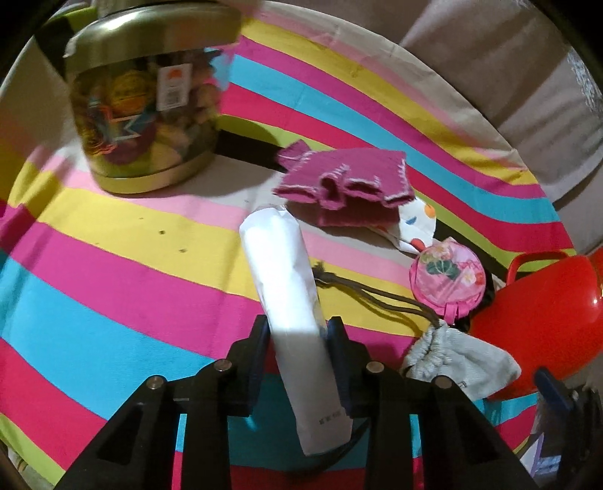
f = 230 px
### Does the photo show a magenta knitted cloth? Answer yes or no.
yes

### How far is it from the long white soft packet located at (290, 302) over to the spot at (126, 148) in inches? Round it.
Best guess: 6 inches.

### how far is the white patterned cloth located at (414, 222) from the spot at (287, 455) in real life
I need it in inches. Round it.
About 9 inches, straight-line.

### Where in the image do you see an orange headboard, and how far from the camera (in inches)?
I can't tell, because I don't see any orange headboard.

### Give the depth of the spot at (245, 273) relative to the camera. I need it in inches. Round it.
Around 6 inches.

